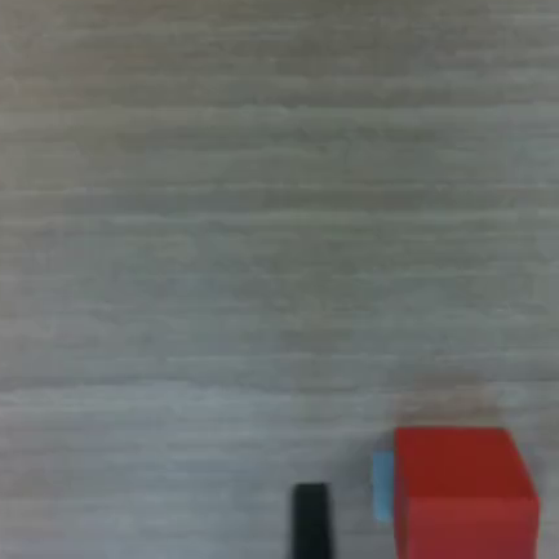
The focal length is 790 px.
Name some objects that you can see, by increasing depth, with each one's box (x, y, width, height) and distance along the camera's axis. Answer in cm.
- red cube: [395, 427, 145, 132], 15.5 cm
- light blue block: [372, 451, 22, 73], 17.7 cm

